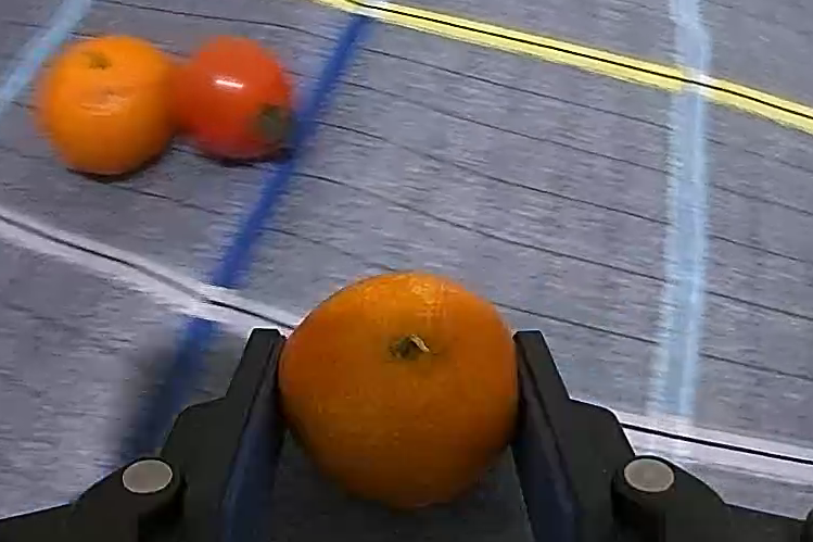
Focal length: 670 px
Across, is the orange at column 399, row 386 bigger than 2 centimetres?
yes
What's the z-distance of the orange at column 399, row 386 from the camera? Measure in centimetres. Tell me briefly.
Approximately 9.4 centimetres.
